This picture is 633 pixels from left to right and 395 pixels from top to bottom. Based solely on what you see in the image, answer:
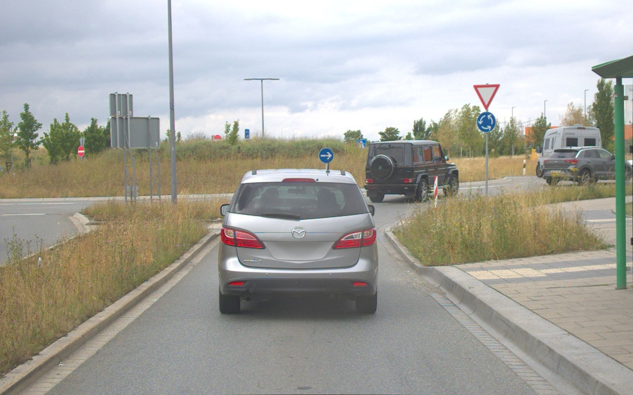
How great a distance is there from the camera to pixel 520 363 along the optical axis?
930 centimetres

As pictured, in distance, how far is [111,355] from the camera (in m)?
9.52

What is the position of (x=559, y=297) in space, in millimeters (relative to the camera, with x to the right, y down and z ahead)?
(2660, 1114, 12229)

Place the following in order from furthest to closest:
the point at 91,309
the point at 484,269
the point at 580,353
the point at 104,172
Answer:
the point at 104,172, the point at 484,269, the point at 91,309, the point at 580,353

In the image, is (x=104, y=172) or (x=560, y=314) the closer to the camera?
(x=560, y=314)

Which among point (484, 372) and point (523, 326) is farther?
point (523, 326)

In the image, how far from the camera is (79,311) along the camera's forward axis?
1089 centimetres

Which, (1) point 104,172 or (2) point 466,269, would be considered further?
(1) point 104,172

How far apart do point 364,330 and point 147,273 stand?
15.8 feet

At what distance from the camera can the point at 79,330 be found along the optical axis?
10.3m

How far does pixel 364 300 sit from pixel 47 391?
444 centimetres

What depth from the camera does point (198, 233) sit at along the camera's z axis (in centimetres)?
2116

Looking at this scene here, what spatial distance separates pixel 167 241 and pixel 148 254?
2.78 m

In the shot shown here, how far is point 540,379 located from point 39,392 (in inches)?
144

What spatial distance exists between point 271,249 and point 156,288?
3.33 metres

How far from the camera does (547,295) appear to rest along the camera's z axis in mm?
12378

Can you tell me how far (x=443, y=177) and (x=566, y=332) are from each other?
20682 mm

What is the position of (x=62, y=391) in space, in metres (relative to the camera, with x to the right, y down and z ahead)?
(-1.78, 1.40, 8.00)

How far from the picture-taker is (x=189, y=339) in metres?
10.8

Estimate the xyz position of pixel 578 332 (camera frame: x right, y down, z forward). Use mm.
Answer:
(2275, 1188, 9722)

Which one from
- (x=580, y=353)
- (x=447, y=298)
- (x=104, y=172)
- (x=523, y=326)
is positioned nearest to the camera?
(x=580, y=353)

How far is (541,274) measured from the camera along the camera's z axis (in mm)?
14858

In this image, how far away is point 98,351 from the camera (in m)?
9.91
